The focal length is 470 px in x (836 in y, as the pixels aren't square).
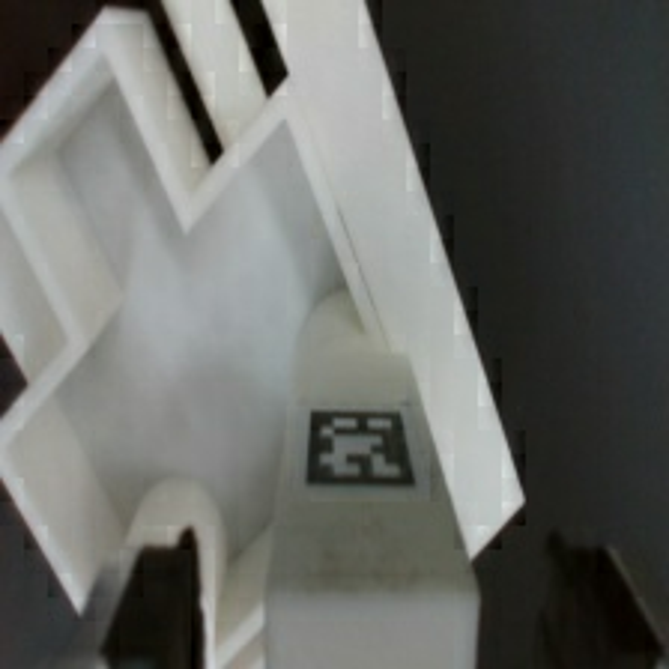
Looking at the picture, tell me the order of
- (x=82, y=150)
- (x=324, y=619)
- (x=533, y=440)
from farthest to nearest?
(x=533, y=440)
(x=82, y=150)
(x=324, y=619)

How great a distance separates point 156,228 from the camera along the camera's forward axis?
14.7 centimetres

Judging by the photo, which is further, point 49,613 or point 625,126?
point 49,613

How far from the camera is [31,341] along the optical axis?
0.138 meters

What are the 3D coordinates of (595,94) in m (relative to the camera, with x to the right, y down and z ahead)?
(0.080, -0.041, 0.148)

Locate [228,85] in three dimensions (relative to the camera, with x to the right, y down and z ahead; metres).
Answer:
(-0.030, -0.037, 0.127)

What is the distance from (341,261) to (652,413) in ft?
0.405

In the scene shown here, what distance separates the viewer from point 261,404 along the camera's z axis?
6.26 inches

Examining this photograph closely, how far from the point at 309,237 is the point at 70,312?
6.7 centimetres

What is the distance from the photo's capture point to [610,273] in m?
0.159

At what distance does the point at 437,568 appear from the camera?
0.072m

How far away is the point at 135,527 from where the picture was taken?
15.3cm

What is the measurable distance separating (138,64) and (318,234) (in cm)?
5.7

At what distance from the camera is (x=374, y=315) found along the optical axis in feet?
0.419

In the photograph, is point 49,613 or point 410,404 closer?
point 410,404

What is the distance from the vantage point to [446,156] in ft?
0.488

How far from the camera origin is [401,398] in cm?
11.1

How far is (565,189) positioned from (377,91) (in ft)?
0.243

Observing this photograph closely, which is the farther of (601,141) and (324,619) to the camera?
(601,141)

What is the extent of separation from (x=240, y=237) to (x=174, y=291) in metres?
0.023

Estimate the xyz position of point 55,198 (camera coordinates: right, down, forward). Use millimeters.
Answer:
(-80, -21, 133)

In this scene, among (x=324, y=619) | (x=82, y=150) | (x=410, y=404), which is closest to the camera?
(x=324, y=619)

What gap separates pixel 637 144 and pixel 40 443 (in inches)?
7.62
